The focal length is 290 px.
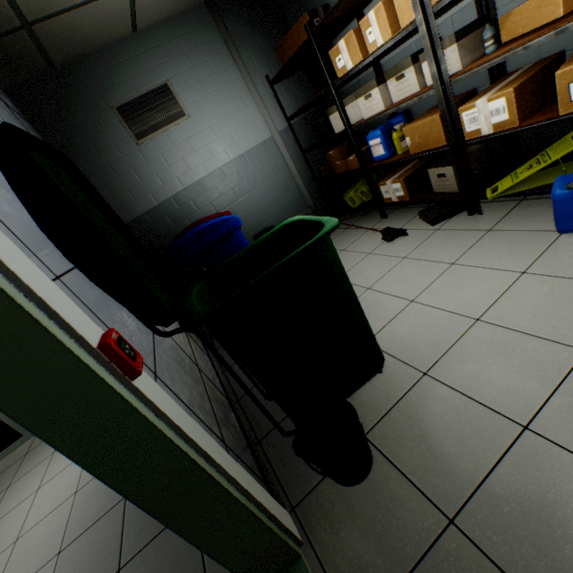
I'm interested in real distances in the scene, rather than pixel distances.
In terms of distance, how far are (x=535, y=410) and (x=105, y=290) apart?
6.01 ft

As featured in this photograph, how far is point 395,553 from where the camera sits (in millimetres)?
1099

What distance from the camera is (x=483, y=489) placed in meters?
1.12

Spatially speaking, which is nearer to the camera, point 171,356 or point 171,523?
point 171,523

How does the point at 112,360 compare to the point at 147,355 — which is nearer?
the point at 112,360

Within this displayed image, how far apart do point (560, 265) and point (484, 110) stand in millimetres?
1290

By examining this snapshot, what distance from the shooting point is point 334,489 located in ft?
4.58

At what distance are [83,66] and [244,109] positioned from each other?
6.18 ft

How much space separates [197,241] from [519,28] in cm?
280

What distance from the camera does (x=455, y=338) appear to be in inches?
68.8

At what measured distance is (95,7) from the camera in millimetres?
2693

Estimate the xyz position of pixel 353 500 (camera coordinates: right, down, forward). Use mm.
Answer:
(306, 985, 1315)

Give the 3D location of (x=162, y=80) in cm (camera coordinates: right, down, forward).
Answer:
(-155, -257, 357)

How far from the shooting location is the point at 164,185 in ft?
12.5

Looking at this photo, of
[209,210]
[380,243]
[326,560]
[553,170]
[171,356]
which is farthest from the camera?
[209,210]

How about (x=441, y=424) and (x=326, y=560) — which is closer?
(x=326, y=560)

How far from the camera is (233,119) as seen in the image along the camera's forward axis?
13.1ft

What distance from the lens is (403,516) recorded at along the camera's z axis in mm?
1179

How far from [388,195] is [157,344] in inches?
125

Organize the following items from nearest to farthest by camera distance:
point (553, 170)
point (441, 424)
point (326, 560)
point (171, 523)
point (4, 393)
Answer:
point (4, 393), point (171, 523), point (326, 560), point (441, 424), point (553, 170)

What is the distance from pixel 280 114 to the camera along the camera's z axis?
168 inches

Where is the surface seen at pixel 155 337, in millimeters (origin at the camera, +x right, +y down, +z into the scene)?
(-713, 275, 1558)

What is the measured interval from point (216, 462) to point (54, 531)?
7.28 ft
